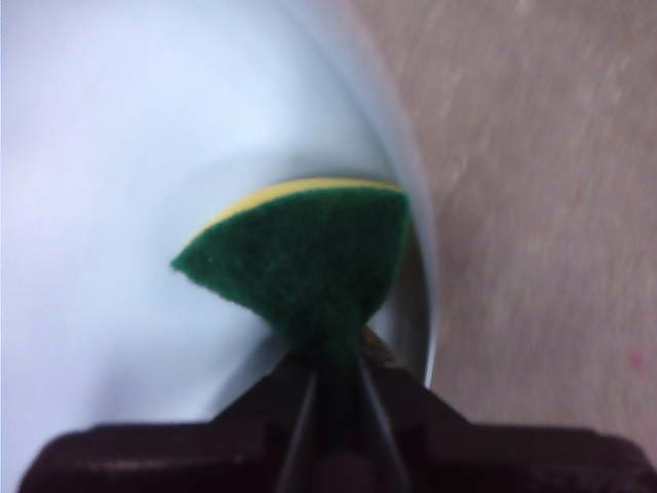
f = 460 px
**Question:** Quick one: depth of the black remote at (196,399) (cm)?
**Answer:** Not found.

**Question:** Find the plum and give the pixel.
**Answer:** Not visible.

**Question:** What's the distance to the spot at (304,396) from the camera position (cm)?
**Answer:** ~8.9 cm.

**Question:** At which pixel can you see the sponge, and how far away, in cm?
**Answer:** (297,268), 10.7 cm

